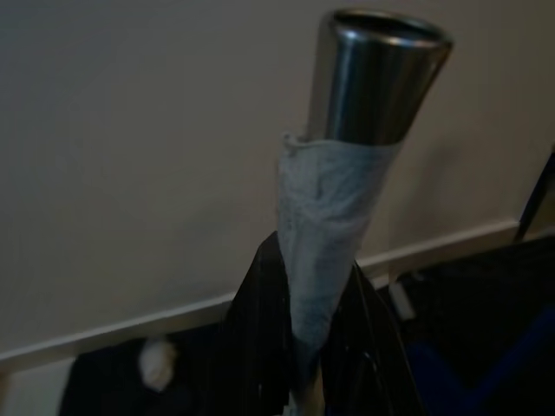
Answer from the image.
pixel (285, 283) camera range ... 7 cm
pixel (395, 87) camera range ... 6 cm
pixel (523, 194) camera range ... 72 cm
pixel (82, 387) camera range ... 75 cm
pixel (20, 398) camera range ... 77 cm
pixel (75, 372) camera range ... 78 cm
